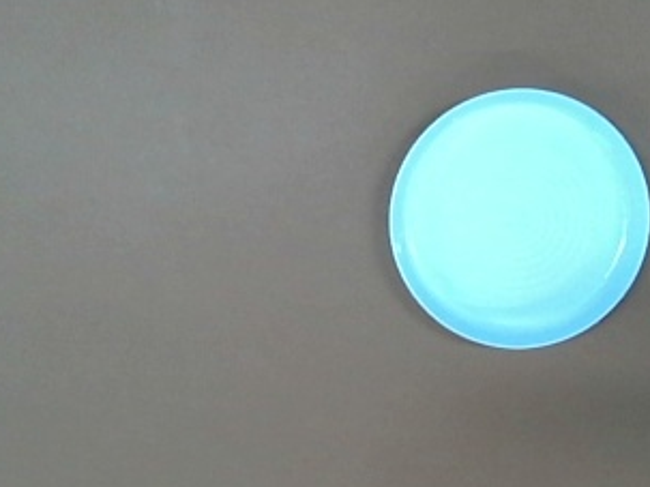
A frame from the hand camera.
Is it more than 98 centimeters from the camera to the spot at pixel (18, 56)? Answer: no
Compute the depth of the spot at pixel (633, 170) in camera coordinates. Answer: about 58.0 centimeters
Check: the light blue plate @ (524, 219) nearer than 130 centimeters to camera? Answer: yes
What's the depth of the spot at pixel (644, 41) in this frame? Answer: about 59.0 centimeters
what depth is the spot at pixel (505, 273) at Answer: about 60.6 centimeters
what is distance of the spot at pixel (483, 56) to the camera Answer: about 60.6 centimeters
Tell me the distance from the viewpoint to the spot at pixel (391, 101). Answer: about 61.7 centimeters
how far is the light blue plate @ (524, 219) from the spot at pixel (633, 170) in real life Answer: about 8.4 centimeters
